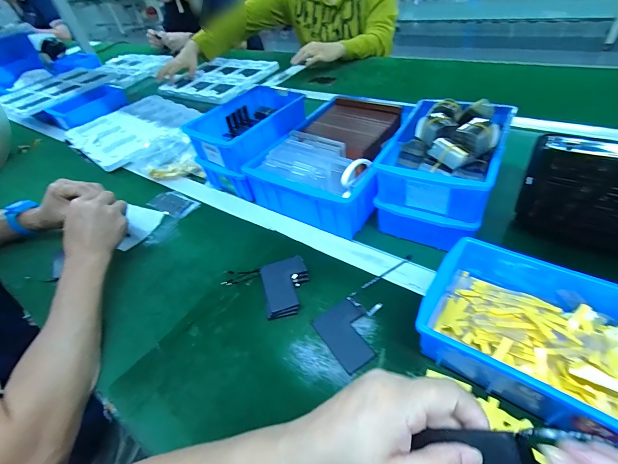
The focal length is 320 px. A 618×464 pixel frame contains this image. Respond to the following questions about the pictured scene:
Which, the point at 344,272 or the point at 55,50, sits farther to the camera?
the point at 55,50

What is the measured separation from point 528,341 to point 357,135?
0.743 m

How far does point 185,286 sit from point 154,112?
733mm

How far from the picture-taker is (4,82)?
1340 millimetres

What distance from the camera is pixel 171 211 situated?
1.939 ft

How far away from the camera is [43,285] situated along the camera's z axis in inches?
20.74

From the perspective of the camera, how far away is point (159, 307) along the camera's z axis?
43.1cm

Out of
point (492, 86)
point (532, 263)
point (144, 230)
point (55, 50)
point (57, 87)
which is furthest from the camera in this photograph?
point (55, 50)

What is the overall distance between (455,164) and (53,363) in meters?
0.496

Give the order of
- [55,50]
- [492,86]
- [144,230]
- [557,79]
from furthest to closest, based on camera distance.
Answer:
[55,50]
[492,86]
[557,79]
[144,230]

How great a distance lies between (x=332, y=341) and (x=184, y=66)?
1158 mm

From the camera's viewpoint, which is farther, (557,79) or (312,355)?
(557,79)

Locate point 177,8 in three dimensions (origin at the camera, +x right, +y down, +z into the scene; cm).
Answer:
(-64.5, -109.3, 155.3)

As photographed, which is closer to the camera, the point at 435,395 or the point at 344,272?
the point at 435,395

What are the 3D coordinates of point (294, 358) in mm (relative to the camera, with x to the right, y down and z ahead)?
(-16, 142, 354)

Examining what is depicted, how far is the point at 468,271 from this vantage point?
15.14 inches

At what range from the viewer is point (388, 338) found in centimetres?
35.5

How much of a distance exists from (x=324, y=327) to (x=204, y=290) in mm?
179

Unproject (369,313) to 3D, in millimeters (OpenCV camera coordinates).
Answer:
(72, 97, 377)

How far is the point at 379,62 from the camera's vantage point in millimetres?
1002

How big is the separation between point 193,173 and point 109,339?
37.2 cm

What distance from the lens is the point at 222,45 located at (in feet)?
4.092

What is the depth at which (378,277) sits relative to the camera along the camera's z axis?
1.348 ft
